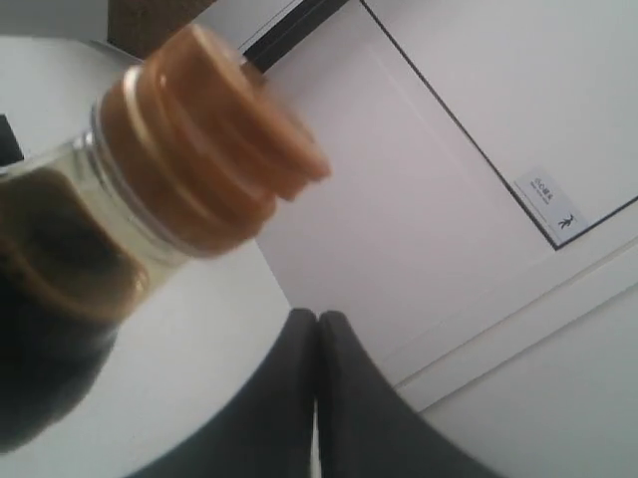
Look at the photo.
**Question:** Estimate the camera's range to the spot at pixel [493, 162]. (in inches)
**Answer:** 41.3 inches

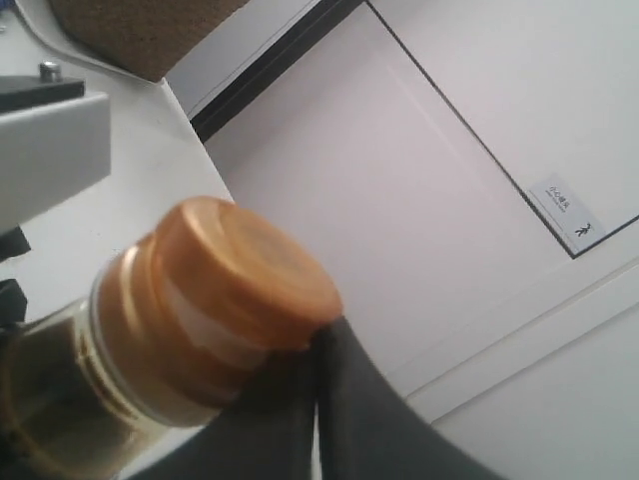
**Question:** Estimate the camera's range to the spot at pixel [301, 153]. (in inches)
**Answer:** 49.1 inches

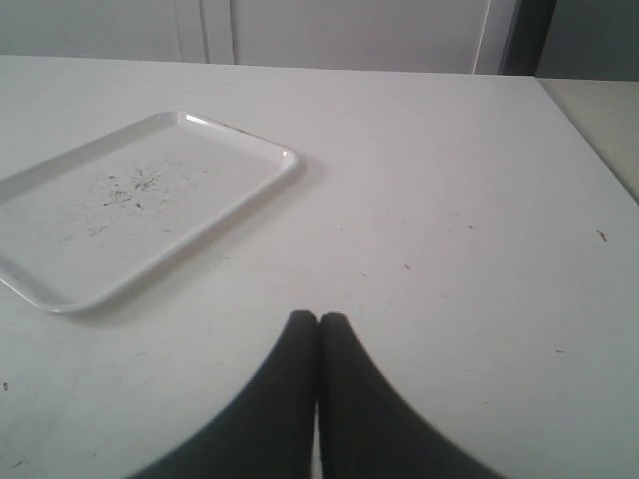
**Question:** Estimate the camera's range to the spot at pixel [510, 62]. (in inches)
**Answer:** 41.1 inches

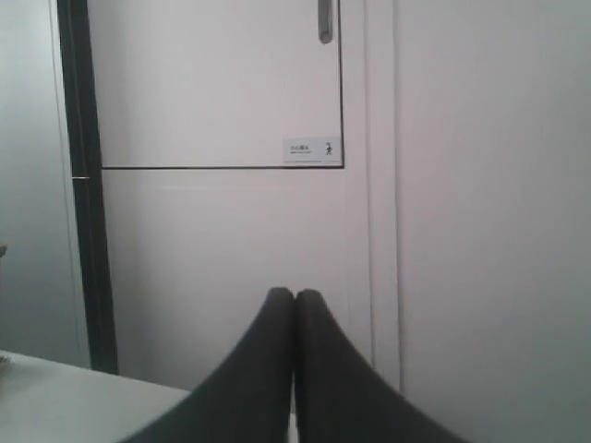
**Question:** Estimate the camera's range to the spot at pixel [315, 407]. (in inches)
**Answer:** 2.7 inches

